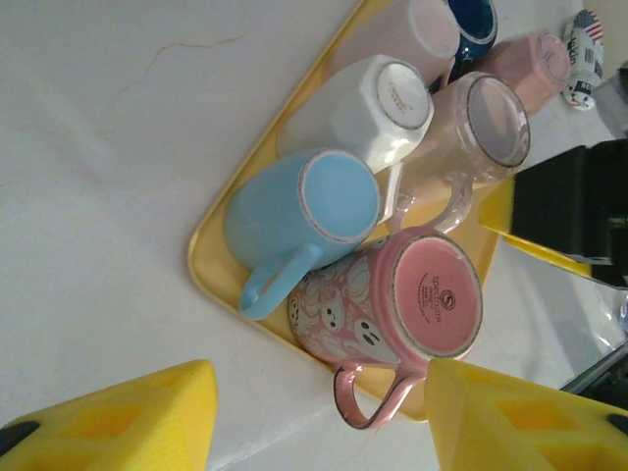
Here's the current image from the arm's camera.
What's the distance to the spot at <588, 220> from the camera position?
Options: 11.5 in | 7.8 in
7.8 in
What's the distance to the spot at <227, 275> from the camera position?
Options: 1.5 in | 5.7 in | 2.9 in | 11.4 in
11.4 in
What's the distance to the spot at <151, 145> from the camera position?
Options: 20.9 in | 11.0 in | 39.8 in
11.0 in
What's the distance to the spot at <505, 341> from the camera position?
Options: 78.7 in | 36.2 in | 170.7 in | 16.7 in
16.7 in
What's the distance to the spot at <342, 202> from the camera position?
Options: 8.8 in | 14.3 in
8.8 in
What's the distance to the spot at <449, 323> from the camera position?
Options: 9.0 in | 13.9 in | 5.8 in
9.0 in
